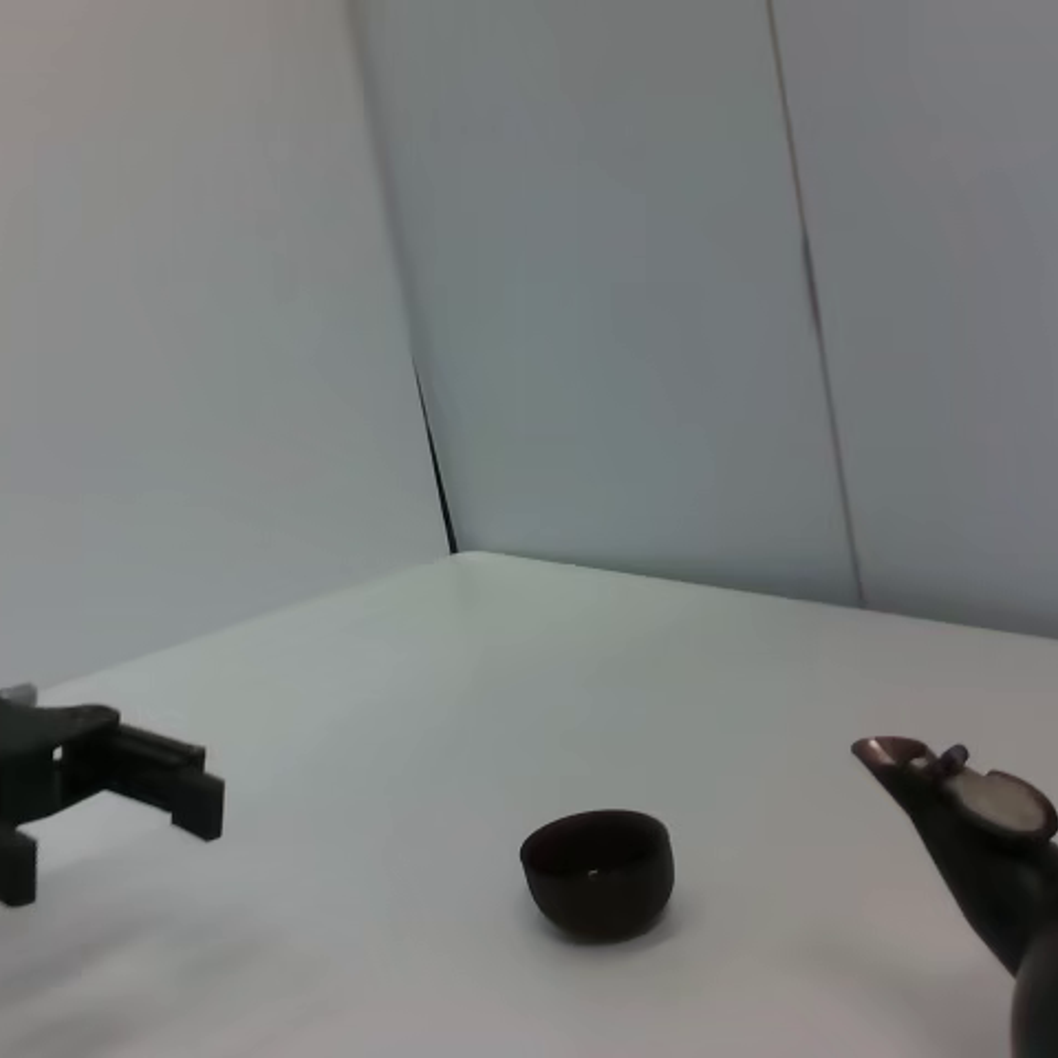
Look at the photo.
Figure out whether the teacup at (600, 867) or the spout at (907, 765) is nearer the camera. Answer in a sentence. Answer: Looking at the spout at (907, 765) and the teacup at (600, 867), the camera sits closer to the spout.
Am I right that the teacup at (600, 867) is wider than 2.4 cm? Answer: yes
